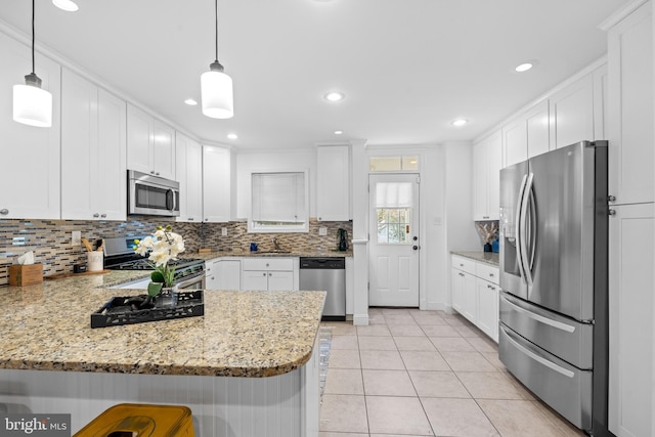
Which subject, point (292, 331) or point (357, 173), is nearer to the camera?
point (292, 331)

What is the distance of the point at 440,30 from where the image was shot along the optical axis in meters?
1.78

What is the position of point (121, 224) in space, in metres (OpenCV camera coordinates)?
(-2.12, 0.06, 3.11)

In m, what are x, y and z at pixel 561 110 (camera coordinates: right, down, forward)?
(1.90, -0.88, 2.45)

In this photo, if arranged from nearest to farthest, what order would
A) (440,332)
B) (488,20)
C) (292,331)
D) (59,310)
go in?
1. (292,331)
2. (59,310)
3. (488,20)
4. (440,332)

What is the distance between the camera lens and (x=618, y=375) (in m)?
1.70

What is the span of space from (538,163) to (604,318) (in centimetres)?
106

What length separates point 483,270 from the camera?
3.27 m

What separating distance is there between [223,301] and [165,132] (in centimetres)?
251

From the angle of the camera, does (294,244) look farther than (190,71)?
Yes

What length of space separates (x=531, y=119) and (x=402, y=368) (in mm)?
2605

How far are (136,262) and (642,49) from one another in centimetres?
403

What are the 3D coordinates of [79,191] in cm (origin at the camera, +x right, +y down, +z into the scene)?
(-179, -19, 218)

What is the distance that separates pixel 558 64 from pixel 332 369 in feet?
9.79

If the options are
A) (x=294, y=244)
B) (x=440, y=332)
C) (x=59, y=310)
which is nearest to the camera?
(x=59, y=310)

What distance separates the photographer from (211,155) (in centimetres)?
420

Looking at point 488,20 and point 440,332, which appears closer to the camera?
point 488,20

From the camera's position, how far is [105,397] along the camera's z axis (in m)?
1.07

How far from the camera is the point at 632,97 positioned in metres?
1.62

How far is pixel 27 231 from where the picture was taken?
7.14 ft

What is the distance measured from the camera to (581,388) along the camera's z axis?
5.97ft

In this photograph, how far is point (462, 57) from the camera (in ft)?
6.79

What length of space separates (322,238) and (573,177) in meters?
3.23
